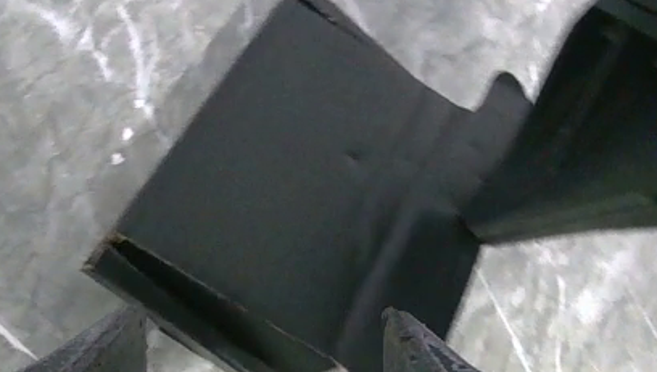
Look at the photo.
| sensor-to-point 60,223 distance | 23.3 centimeters |
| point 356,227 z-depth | 23.1 centimeters |
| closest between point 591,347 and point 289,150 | point 289,150 |
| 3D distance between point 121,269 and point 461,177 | 12.2 centimeters |
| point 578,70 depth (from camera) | 21.3 centimeters |
